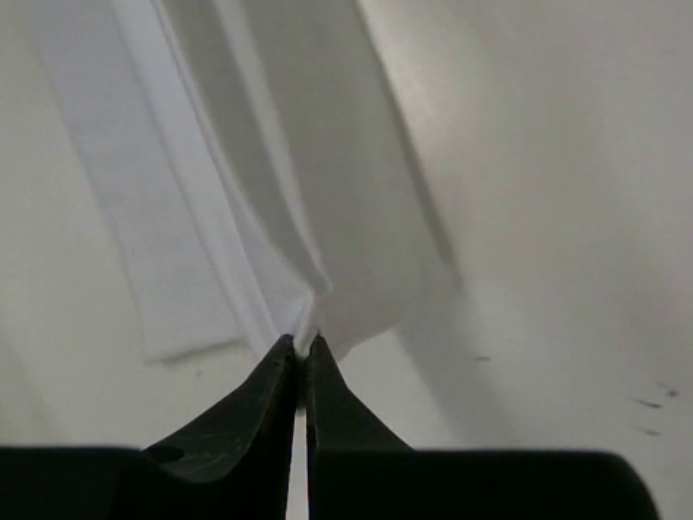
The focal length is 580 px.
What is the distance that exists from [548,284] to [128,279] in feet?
0.770

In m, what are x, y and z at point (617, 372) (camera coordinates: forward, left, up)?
(0.281, -0.131, -0.055)

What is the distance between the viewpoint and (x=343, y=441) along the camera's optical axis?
0.265 ft

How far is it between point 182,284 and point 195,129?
0.088 m

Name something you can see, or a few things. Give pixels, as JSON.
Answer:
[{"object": "fabric", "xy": [298, 243]}]

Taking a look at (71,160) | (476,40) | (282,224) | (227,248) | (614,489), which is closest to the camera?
(614,489)

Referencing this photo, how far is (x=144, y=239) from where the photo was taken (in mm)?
332

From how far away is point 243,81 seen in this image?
0.922 feet

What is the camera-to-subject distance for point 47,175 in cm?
34.2

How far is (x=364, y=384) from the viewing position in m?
0.310

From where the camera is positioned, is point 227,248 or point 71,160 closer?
point 227,248

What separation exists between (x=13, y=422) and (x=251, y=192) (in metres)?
0.250

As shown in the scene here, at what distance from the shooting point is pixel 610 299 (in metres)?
0.278

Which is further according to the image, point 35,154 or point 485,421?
point 35,154

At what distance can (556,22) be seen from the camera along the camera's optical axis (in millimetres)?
271

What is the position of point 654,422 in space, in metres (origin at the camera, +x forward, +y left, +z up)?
(0.279, -0.149, -0.079)

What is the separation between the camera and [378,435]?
0.278 feet

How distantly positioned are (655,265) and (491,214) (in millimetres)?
79
